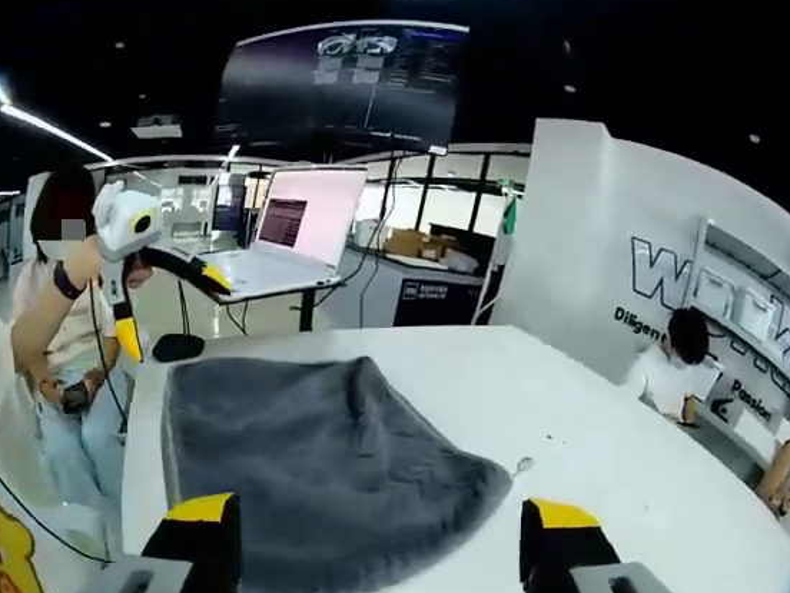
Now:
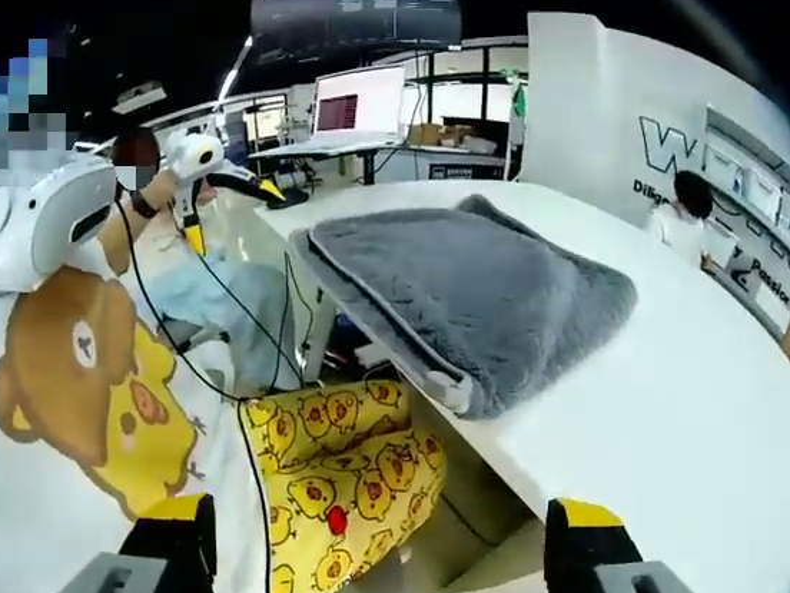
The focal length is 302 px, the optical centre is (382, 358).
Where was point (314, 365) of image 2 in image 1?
hidden
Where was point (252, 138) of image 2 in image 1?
[248, 205]
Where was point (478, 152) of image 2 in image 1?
[457, 269]
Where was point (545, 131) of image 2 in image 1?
[529, 253]
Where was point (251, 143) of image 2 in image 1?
[245, 211]
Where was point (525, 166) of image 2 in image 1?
[503, 291]
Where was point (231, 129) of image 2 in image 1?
[233, 190]
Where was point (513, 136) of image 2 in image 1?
[496, 255]
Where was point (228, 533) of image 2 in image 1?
out of view
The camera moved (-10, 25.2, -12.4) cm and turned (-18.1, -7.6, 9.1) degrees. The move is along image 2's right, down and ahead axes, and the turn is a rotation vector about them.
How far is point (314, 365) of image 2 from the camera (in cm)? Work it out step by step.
Match in image 1: hidden, so can't triangulate
Depth ≈ 121.8 cm
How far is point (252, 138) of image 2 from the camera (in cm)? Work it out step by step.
Match in image 1: (248, 205)
Lens distortion: too large to triangulate
Depth ≈ 434.4 cm
